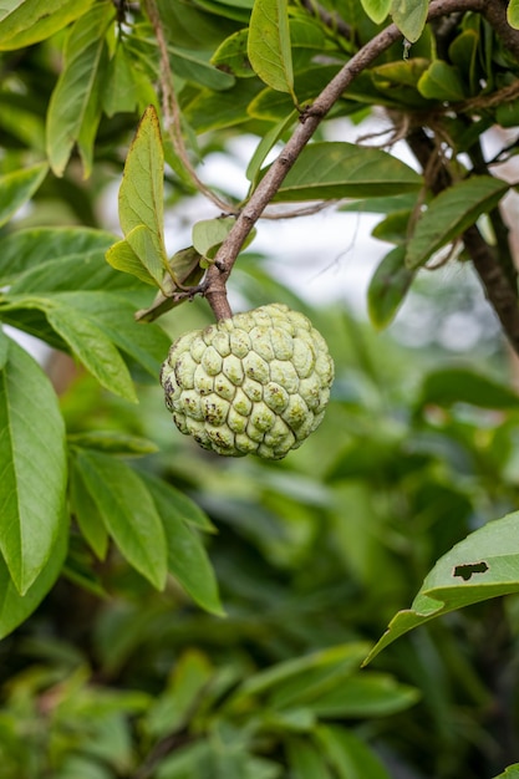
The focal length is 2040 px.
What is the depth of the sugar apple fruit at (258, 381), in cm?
86.4
